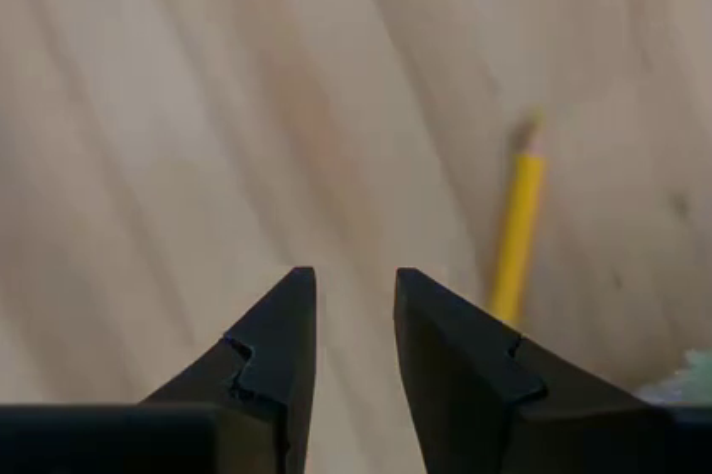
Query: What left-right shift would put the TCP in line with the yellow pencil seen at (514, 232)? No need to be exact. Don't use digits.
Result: right two inches
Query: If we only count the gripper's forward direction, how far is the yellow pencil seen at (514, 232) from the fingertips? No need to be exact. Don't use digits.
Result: two inches
